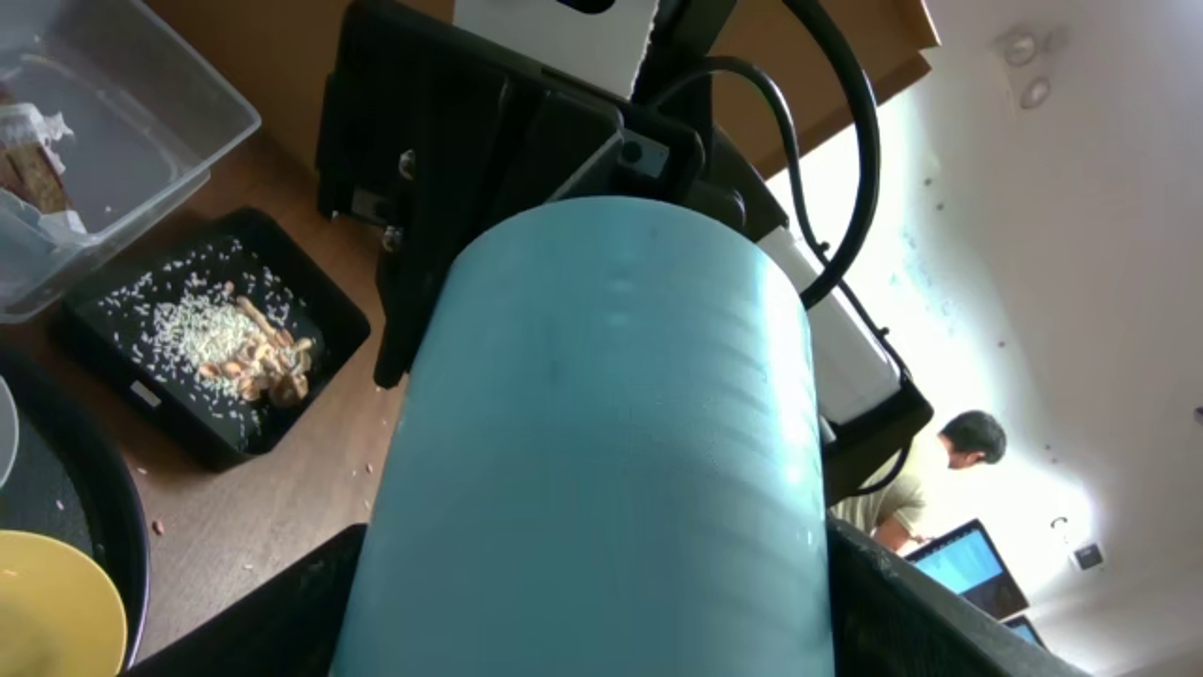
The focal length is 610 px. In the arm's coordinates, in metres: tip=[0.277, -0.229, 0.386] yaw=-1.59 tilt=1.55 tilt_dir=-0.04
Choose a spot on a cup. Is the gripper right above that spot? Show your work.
Cup: pixel (602, 414)
Where the gripper would land: (597, 556)
Offset right in the picture ~ -0.024 m
Offset up in the picture ~ -0.005 m, ignoring height (the point only appears above the landing spot because of the viewpoint)
Picture right, in the arm's axes = (cos(yaw), sin(yaw)) = (cos(-1.59), sin(-1.59)) = (-0.019, -1.000)
Picture up, in the arm's axes = (-sin(yaw), cos(yaw)) = (1.000, -0.019)
Move = offset right * picture right + offset up * picture up = -0.024 * (-0.019, -1.000) + (-0.005) * (1.000, -0.019) = (-0.005, 0.024) m
Target = tip + move = (0.277, -0.229) + (-0.005, 0.024) = (0.272, -0.205) m
Length of the move = sqrt((-0.005)**2 + 0.024**2) = 0.025 m
Lined up (within 0.02 m)? 0.025 >= 0.02, so no
